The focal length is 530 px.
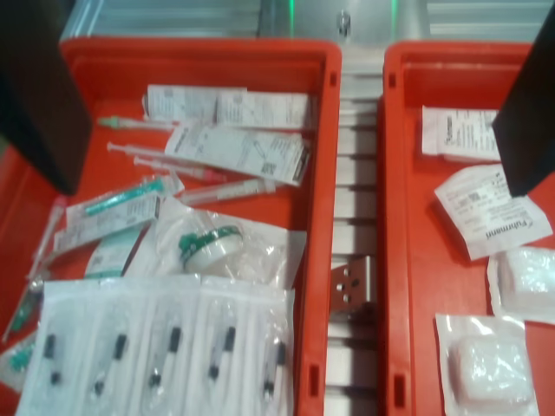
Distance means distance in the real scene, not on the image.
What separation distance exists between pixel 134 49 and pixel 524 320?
1.484ft

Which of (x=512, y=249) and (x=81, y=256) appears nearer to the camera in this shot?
(x=512, y=249)

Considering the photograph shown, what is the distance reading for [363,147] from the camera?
0.555 metres

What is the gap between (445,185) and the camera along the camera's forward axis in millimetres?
487

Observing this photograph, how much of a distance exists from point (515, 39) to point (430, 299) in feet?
1.165

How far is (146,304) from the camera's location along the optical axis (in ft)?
1.328

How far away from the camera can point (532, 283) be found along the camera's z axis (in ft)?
1.398

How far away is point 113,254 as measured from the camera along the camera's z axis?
0.475 meters

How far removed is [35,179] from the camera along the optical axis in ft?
1.642

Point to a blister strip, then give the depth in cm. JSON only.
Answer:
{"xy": [166, 347], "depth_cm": 38.0}

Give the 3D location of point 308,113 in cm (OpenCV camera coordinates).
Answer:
(3.3, -9.5, 56.5)

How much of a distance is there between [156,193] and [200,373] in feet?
0.611

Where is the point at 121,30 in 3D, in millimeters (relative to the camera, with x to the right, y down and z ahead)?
(-203, -224, 694)

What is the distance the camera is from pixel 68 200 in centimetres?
53.7

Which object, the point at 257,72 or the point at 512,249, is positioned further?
the point at 257,72

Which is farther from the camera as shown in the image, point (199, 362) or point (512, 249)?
point (512, 249)

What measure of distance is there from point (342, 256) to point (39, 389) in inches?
10.49

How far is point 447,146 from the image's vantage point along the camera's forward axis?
1.677 feet
